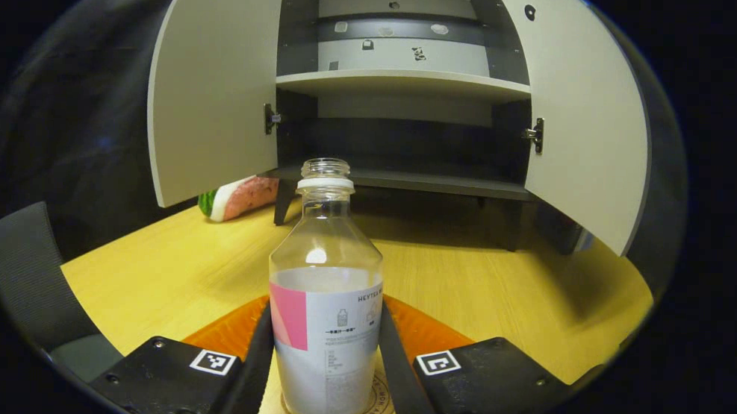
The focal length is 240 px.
Let me know the depth of the grey cabinet near [402, 83]. Answer in cm. Answer in a sentence. That's 34.7 cm.
Give me the range from the camera to the watermelon-slice toy near [235, 197]. Answer in cm. Answer in a sentence. That's 46.0 cm.
What distance separates the point at [249, 361] from the camera? Answer in cm. Answer in a sentence. Its depth is about 6.6 cm.
which one is more distant the point at [210, 156] or the point at [520, 234]
Answer in a sentence. The point at [520, 234] is deeper.
